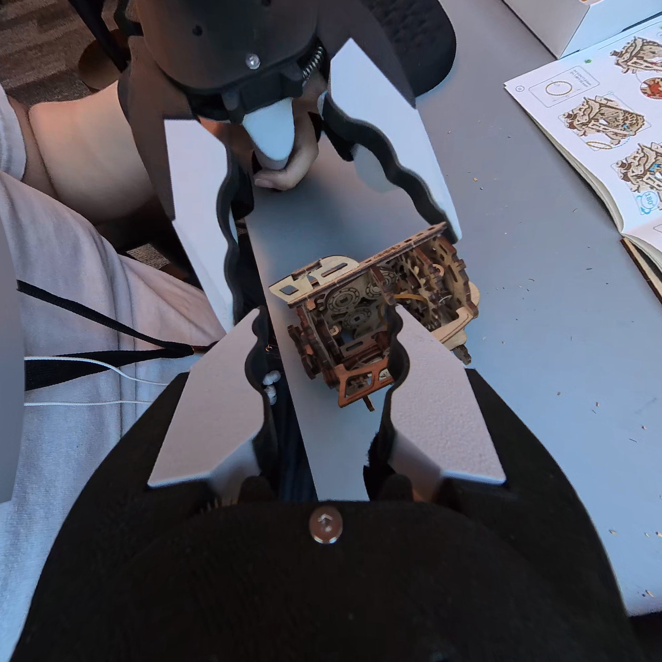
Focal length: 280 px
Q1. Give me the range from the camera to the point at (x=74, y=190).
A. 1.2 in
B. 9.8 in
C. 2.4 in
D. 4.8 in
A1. B

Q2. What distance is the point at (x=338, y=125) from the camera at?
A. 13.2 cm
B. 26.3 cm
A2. A

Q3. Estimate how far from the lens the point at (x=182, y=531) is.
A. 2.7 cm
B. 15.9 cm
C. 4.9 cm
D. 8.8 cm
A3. C

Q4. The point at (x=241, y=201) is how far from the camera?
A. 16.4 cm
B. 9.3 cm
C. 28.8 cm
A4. A

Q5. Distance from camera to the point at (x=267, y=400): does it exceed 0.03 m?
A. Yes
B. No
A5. A

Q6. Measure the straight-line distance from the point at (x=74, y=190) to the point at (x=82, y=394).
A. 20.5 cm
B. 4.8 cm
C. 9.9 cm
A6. A

